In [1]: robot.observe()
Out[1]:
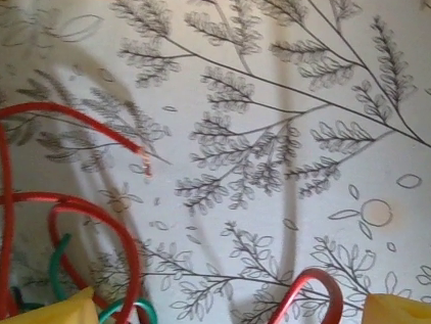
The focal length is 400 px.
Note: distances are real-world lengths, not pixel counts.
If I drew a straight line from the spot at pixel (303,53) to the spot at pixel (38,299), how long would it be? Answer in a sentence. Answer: The straight-line distance between the spot at pixel (303,53) and the spot at pixel (38,299) is 16.1cm.
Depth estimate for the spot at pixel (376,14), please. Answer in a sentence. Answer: From the lens, the spot at pixel (376,14) is about 11.3cm away.
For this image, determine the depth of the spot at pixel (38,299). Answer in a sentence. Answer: The range from the camera to the spot at pixel (38,299) is 18.8cm.
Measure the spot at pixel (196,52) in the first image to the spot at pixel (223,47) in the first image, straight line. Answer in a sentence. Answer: The vector from the spot at pixel (196,52) in the first image to the spot at pixel (223,47) in the first image has a length of 1.0cm.
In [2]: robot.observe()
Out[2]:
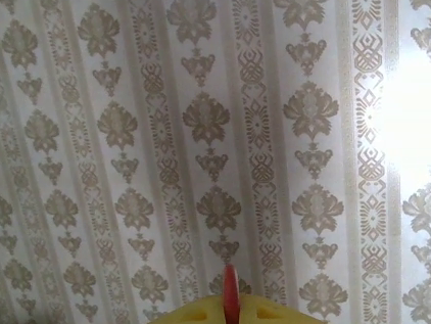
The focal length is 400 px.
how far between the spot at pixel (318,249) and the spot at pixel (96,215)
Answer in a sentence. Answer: A string stretched from the spot at pixel (318,249) to the spot at pixel (96,215) would measure 35.7cm.
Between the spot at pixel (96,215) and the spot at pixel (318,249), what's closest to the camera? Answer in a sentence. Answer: Between the spot at pixel (318,249) and the spot at pixel (96,215), the nearer to the camera turns out to be the spot at pixel (318,249).
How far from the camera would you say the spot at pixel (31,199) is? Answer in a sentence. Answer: In this image, the depth of the spot at pixel (31,199) is roughly 69.4cm.
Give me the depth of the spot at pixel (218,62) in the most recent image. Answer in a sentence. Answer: The distance between the lens and the spot at pixel (218,62) in the most recent image is 52.1cm.
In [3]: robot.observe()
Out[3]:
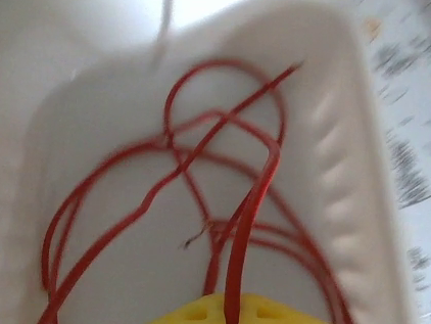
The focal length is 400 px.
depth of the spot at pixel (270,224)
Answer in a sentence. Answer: The spot at pixel (270,224) is at a depth of 19.0cm.
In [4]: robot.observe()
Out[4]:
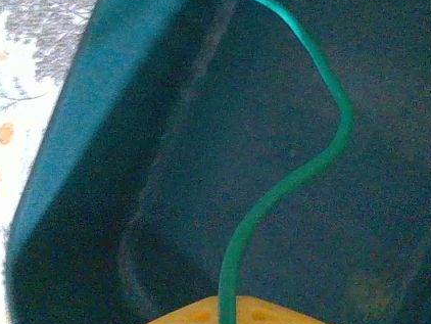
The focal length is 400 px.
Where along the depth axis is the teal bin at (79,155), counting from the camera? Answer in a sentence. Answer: Seen from the camera, the teal bin at (79,155) lies at a depth of 18.5cm.
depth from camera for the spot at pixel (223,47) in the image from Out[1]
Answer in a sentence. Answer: The estimated depth of the spot at pixel (223,47) in the image from Out[1] from the camera is 13.2cm.
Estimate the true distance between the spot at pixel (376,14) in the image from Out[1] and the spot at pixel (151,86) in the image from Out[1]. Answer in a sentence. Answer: Measured point to point, the spot at pixel (376,14) in the image from Out[1] and the spot at pixel (151,86) in the image from Out[1] are 7.7cm apart.
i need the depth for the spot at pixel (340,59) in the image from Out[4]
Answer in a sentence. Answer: Looking through the camera, the spot at pixel (340,59) in the image from Out[4] is about 17.5cm away.
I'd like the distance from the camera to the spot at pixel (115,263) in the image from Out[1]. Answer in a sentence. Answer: Measured from the camera, the spot at pixel (115,263) in the image from Out[1] is 16.6cm away.
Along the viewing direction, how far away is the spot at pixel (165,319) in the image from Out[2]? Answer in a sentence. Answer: The distance between the lens and the spot at pixel (165,319) in the image from Out[2] is 7.9cm.
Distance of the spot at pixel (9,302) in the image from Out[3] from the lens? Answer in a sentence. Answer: The camera depth at the spot at pixel (9,302) in the image from Out[3] is 17.0cm.
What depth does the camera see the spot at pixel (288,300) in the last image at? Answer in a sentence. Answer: Looking through the camera, the spot at pixel (288,300) in the last image is about 17.2cm away.
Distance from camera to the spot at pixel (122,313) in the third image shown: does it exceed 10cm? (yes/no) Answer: Yes.
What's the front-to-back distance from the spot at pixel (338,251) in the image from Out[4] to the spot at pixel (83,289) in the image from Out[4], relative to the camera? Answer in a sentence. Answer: The depth gap between the spot at pixel (338,251) in the image from Out[4] and the farther spot at pixel (83,289) in the image from Out[4] is 3.1cm.
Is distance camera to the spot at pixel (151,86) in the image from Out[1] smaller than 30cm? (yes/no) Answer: Yes.
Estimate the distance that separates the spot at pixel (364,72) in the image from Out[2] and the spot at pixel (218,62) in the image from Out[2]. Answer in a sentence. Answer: The spot at pixel (364,72) in the image from Out[2] and the spot at pixel (218,62) in the image from Out[2] sit about 18.3cm from each other.
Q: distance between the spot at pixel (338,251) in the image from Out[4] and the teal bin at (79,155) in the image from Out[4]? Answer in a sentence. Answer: The Euclidean distance from the spot at pixel (338,251) in the image from Out[4] to the teal bin at (79,155) in the image from Out[4] measures 12.2cm.
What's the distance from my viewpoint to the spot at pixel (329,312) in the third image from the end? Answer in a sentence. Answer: In camera coordinates, the spot at pixel (329,312) in the third image from the end has a depth of 57.4cm.
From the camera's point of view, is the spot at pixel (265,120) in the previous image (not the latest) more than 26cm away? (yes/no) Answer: No.
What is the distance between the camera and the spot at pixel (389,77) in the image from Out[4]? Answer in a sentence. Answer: Seen from the camera, the spot at pixel (389,77) in the image from Out[4] lies at a depth of 16.3cm.
